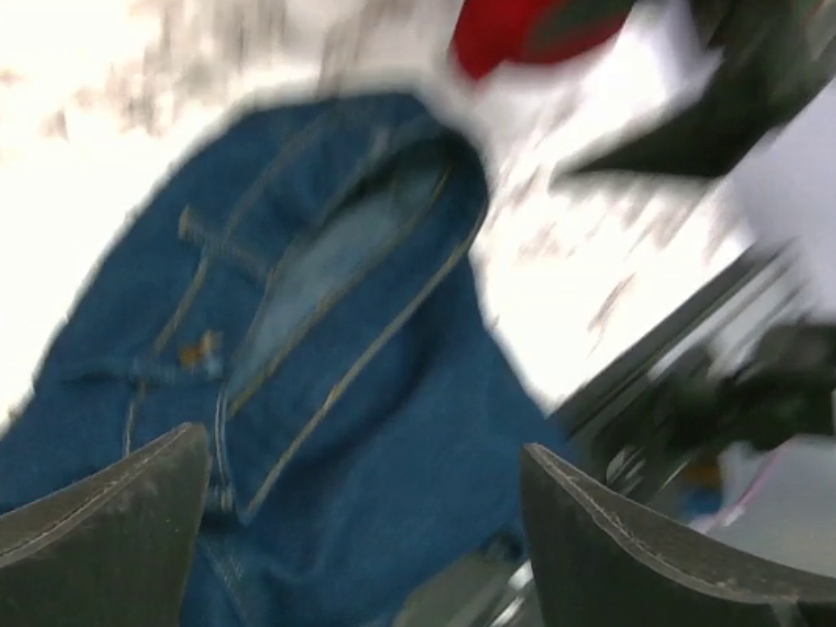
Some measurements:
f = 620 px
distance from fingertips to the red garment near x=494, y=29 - 33.5 centimeters
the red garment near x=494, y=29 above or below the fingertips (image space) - above
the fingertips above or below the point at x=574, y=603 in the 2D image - above
